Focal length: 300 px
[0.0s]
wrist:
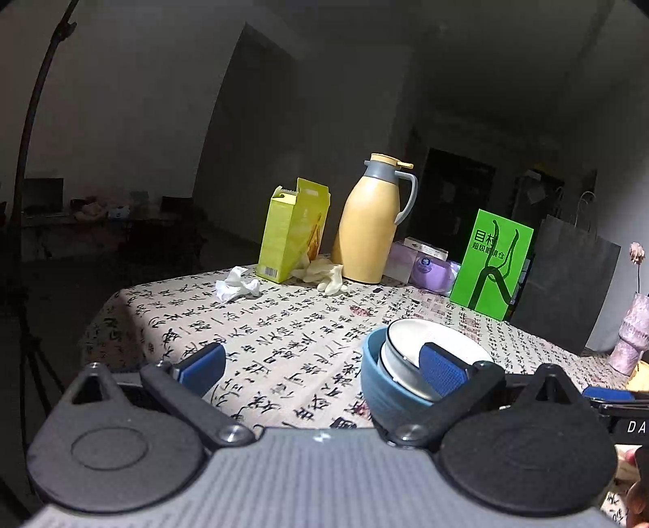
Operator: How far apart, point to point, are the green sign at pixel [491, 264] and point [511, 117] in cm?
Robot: Approximately 362.4 cm
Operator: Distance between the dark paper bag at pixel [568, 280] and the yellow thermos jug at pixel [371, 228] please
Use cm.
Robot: Approximately 57.7 cm
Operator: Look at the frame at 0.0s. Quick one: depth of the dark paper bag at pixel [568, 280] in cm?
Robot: Approximately 63.0 cm
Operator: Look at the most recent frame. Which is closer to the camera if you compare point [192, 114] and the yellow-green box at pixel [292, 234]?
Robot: The yellow-green box at pixel [292, 234]
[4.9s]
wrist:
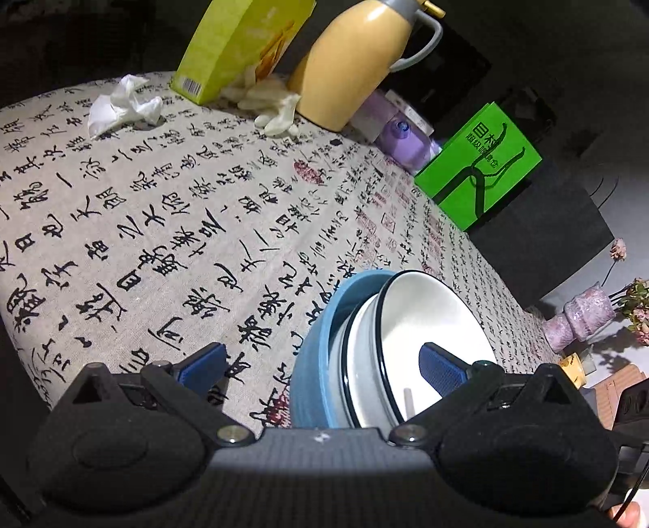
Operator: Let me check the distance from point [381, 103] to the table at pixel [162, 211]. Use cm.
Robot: Approximately 57.0 cm
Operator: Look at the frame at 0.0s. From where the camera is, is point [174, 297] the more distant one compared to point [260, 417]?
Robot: Yep
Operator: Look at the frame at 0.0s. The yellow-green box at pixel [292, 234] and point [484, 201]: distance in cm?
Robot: Approximately 392.8 cm
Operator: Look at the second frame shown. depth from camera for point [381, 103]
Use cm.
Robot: Approximately 59.2 cm
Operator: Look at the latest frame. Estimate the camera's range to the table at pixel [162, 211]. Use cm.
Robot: Approximately 19.3 cm
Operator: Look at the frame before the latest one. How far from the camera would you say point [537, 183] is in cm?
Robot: Approximately 267.6 cm
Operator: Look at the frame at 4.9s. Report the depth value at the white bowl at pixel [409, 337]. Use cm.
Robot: Approximately 19.0 cm
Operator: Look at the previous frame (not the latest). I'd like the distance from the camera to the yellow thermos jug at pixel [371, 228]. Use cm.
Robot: Approximately 70.4 cm
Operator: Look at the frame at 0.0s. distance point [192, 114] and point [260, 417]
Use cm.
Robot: Approximately 283.3 cm
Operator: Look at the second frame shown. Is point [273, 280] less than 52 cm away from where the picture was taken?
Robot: Yep
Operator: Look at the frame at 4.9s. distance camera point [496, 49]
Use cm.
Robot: Approximately 238.2 cm
